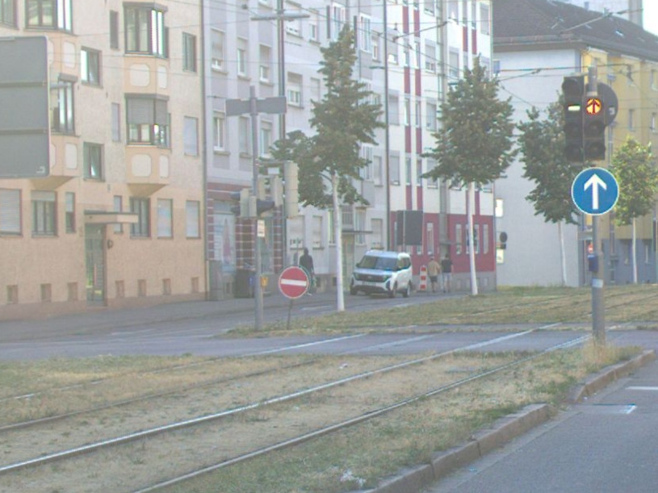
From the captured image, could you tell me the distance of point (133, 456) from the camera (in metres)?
20.7

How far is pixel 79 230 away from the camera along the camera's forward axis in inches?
3066

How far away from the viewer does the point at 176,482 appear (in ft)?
60.4

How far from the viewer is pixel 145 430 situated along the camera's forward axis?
24.4 meters

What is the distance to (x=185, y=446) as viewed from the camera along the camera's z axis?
21.9 metres

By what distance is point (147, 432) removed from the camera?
79.5 feet

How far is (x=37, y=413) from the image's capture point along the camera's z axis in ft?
89.2
